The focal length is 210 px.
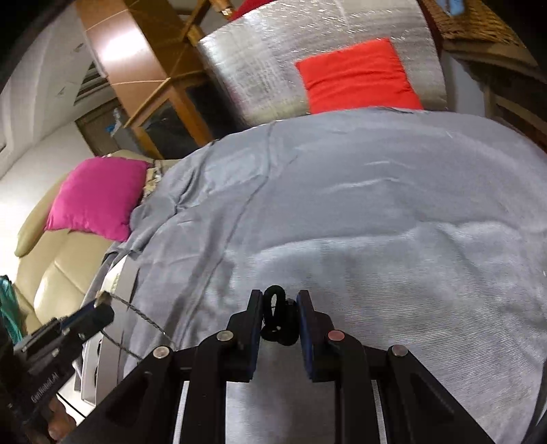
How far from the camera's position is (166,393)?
0.050 metres

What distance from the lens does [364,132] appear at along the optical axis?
0.427m

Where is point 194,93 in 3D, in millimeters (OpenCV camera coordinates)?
(-374, -672, 730)

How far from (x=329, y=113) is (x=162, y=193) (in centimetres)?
58.2

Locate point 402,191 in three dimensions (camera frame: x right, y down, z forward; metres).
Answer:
(0.168, -0.065, 0.238)

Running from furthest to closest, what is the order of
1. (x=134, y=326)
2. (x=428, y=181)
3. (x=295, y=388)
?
(x=134, y=326)
(x=428, y=181)
(x=295, y=388)

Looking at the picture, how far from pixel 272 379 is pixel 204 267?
199mm

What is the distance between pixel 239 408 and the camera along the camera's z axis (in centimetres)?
14.3

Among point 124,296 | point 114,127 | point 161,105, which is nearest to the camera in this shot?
point 124,296

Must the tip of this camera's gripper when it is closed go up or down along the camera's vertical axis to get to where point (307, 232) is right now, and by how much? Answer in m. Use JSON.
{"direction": "up", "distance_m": 0.047}

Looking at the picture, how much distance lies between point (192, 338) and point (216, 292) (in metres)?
0.072

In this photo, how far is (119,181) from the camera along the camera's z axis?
57.6 centimetres

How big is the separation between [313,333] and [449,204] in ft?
0.771

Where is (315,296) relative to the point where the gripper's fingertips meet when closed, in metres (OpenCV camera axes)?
(0.037, 0.018, 0.070)

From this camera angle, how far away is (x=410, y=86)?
1.503 feet

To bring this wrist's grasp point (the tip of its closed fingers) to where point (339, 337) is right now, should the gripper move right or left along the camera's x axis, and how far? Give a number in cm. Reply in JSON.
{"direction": "right", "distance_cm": 2.4}

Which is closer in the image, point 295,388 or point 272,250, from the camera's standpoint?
point 295,388

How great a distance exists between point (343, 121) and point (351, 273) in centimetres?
48.8

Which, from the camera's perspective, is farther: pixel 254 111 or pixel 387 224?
pixel 254 111

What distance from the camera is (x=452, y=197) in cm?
19.1

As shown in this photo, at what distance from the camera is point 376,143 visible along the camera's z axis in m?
0.362

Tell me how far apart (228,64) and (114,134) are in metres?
4.229

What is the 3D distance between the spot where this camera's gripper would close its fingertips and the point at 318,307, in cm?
7.6

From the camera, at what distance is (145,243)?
53.4cm

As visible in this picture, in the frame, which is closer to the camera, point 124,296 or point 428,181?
point 428,181

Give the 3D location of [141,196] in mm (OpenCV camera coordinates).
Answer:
(-499, -162, 652)

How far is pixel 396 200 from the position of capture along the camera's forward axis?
0.231 metres
